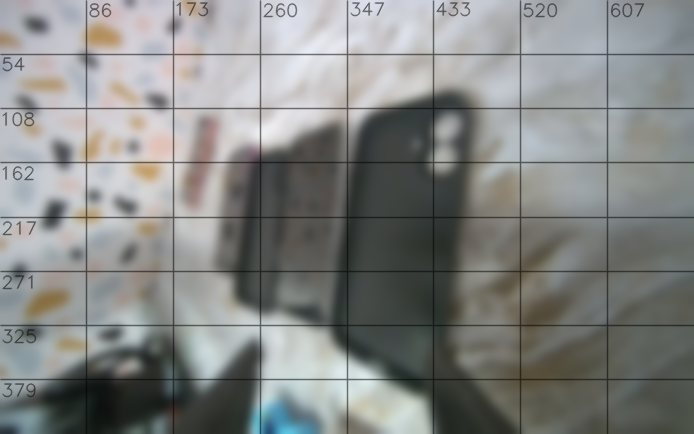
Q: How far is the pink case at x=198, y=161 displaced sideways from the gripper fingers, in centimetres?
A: Left: 24.0 cm
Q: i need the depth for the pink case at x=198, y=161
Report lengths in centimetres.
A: About 41.6 cm
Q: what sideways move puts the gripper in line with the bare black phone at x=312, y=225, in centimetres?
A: Left: 2.2 cm
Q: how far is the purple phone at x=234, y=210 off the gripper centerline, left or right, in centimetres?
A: Left: 12.6 cm
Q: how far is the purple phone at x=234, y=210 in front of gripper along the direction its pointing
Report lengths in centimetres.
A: About 20.4 cm
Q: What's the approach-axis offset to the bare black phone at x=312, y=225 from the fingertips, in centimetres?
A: About 11.1 cm
